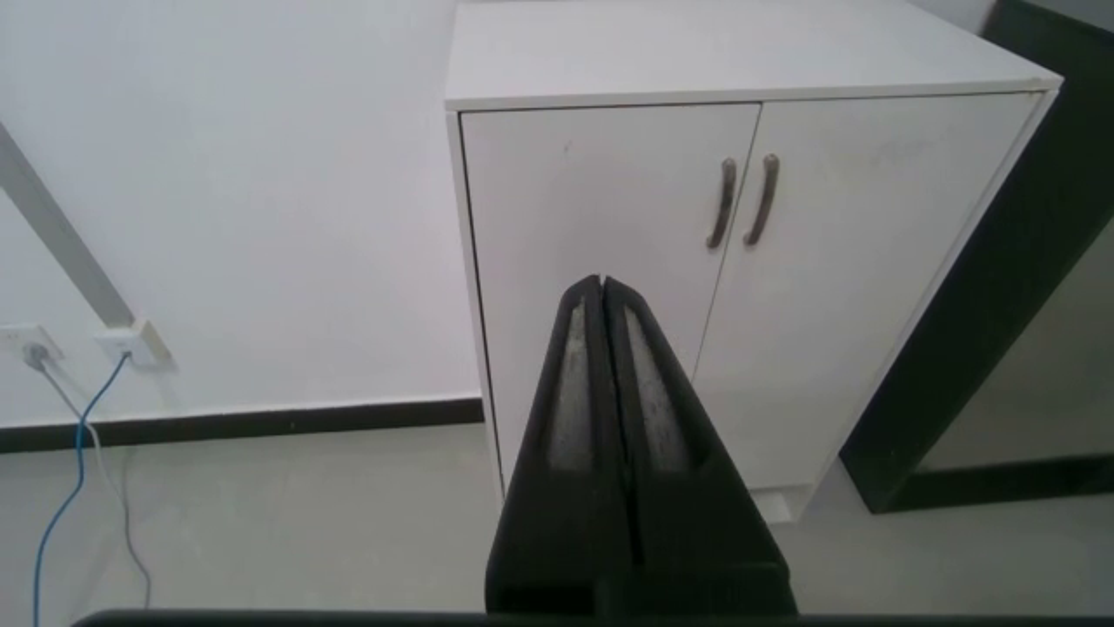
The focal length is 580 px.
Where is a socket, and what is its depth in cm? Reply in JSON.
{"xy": [136, 340], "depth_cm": 88.5}
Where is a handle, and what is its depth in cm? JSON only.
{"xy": [771, 162], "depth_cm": 48.6}
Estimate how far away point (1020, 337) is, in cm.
68.7
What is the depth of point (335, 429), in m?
1.094
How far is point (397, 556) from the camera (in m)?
0.952
